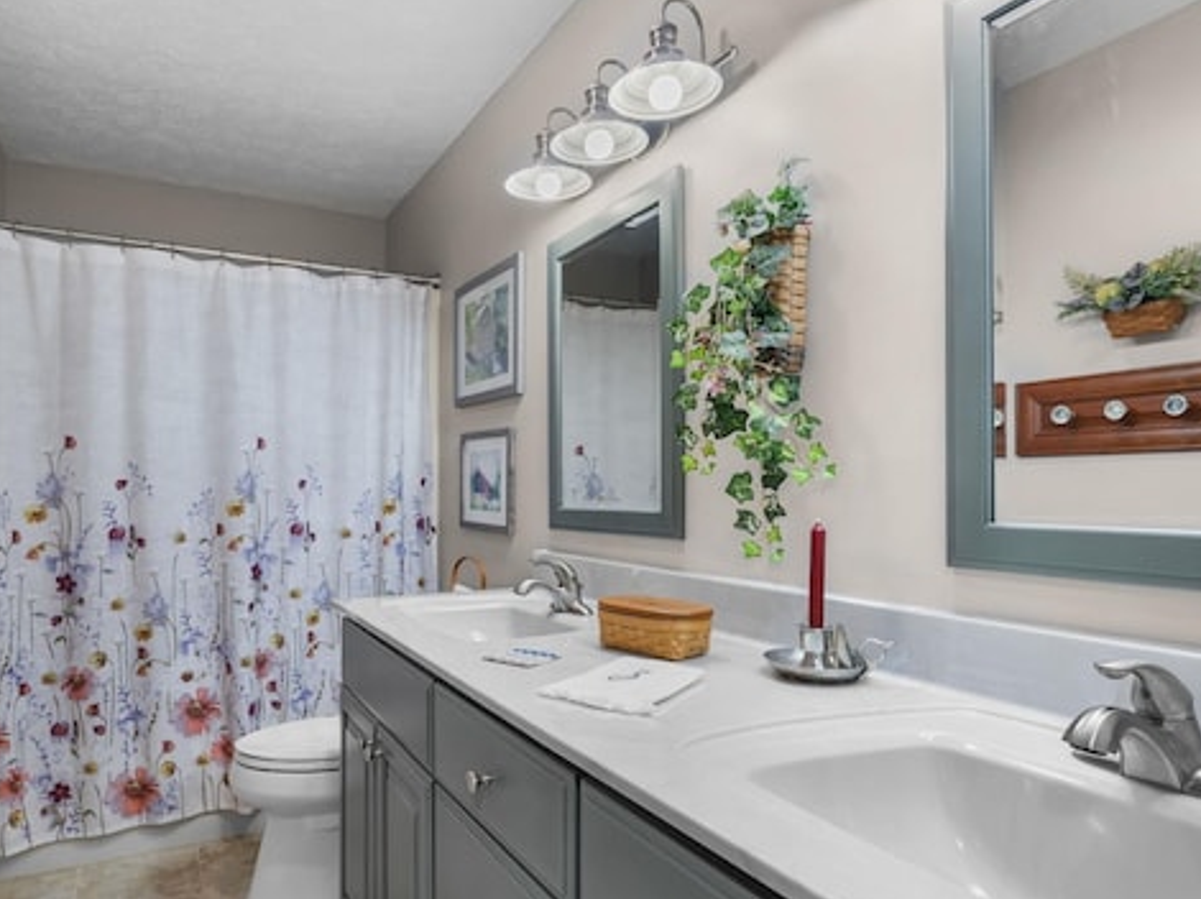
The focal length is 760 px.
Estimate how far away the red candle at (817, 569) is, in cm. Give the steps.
Edges: (818, 522), (816, 628)
Real size ~ 15.8 cm
Size in pixels = sqrt((818 - 816)**2 + (628 - 522)**2) = 106 px
Depth = focal length * real size / size in pixels = 760 * 15.8 / 106 = 113.3 cm
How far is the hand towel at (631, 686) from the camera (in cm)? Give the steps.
Edges: (540, 693), (701, 671)
Real size ~ 22.8 cm
Size in pixels = sqrt((701 - 540)**2 + (693 - 671)**2) = 162 px
Depth = focal length * real size / size in pixels = 760 * 22.8 / 162 = 107.0 cm
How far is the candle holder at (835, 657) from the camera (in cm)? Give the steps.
Edges: (764, 652), (886, 652)
Real size ~ 17.6 cm
Size in pixels = 886 - 764 = 122 px
Depth = focal length * real size / size in pixels = 760 * 17.6 / 122 = 109.6 cm
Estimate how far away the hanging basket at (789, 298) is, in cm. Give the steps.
Edges: (791, 227), (790, 373)
Real size ~ 24.2 cm
Size in pixels = sqrt((791 - 790)**2 + (373 - 227)**2) = 146 px
Depth = focal length * real size / size in pixels = 760 * 24.2 / 146 = 126.0 cm
